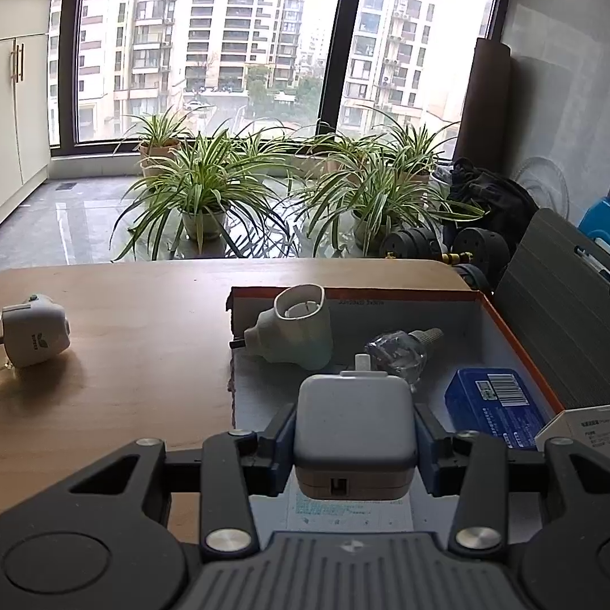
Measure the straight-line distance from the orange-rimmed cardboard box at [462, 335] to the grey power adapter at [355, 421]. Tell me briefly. Just about 11.0 in.
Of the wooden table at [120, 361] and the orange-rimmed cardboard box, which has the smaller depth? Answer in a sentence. The wooden table is nearer the lens.
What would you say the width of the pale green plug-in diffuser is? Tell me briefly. 2.6 in
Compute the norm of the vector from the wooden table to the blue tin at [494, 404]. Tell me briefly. Straight line: 11.5 in.
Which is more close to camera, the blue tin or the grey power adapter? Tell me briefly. the grey power adapter
